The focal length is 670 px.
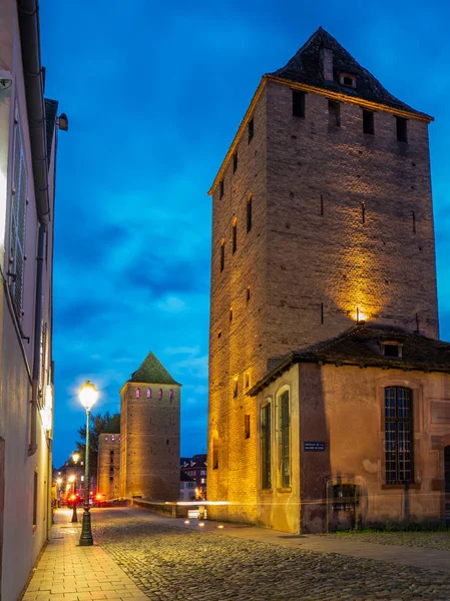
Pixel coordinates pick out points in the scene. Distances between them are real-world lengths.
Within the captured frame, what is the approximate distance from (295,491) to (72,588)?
1080 cm

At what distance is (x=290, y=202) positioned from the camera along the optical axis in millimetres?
26594

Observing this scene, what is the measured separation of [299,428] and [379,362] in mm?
3163

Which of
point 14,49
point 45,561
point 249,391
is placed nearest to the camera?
point 14,49

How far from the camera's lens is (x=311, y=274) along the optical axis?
1030 inches

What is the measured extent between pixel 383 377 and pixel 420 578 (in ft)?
38.0

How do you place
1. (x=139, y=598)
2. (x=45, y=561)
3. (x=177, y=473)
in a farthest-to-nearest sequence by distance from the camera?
(x=177, y=473) → (x=45, y=561) → (x=139, y=598)

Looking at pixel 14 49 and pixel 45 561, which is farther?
pixel 45 561

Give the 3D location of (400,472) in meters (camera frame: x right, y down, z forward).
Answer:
(5.26, 5.16, 20.06)

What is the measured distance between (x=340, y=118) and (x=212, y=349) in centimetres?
1259

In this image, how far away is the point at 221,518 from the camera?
2853 centimetres

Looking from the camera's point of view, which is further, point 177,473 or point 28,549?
point 177,473

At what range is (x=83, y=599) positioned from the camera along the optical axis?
840 cm

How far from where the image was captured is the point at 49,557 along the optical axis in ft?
46.2

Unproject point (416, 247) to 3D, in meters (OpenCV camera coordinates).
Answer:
(8.13, -2.23, 28.39)

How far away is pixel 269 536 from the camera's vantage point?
18453mm

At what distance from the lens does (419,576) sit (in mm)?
9109

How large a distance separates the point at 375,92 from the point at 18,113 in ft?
85.4

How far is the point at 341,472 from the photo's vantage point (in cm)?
1922

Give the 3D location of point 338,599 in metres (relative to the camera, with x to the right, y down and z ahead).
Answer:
(1.30, 3.43, 7.67)

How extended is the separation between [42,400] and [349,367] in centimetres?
952

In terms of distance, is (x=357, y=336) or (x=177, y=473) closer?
(x=357, y=336)

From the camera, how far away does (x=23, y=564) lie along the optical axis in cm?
915
